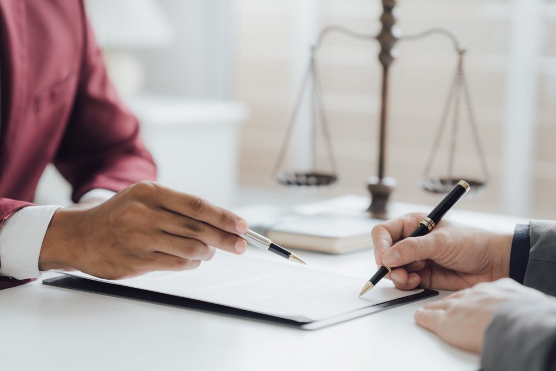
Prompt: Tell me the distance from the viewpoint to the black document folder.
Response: 32.5 inches

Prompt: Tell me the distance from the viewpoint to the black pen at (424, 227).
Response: 35.8 inches

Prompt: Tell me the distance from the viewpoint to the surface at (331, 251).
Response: 40.9 inches

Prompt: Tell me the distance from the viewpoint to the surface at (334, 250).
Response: 40.8 inches

